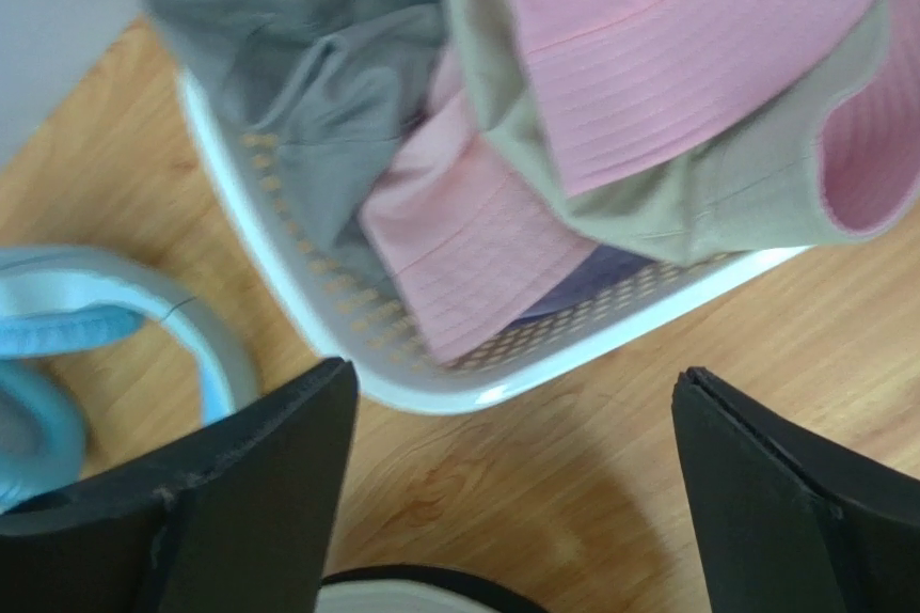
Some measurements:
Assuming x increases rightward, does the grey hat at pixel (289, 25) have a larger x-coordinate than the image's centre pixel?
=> No
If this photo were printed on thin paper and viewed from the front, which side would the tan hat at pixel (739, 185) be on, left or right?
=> Right
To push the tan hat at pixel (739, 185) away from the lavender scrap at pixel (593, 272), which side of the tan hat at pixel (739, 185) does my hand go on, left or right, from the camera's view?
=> Left
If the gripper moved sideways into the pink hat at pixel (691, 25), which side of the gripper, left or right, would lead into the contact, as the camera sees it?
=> Right
